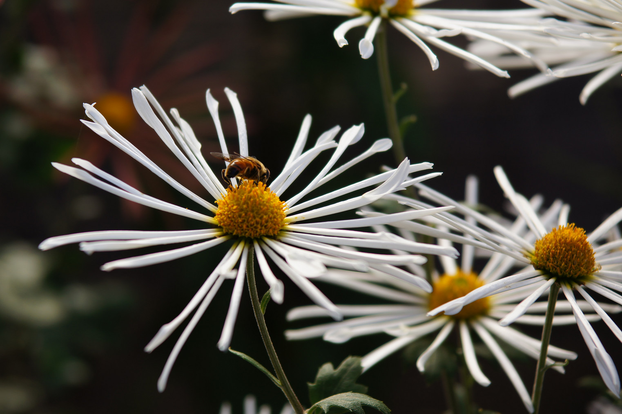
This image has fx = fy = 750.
Find the depth of the white chrysanthemum flower located at <254, 214>. A rough figure will do.
Answer:
Approx. 6 inches
How much distance lies between the green flower stem located at <394, 123> and the white chrysanthemum flower located at <254, 214>, point to point? A rough figure will do.
Answer:
Approx. 2 inches
Camera-to-yellow disc floret located at <250, 210> range? A rough figure will do.
Answer:
Approx. 6 inches
The honeybee — depth? A rough figure will do.
Answer:
Approx. 7 inches
What's farther from the viewpoint: the spot at <571, 269> or the spot at <508, 338>?
Answer:
The spot at <508, 338>
Give me the direct distance from the spot at <571, 269> to the yellow disc floret located at <250, 210>. A rough figure will do.
Answer:
Approx. 3 inches
How far does the camera sit from the green flower stem located at <394, 123>? A rough figure will do.
Answer:
Approx. 8 inches
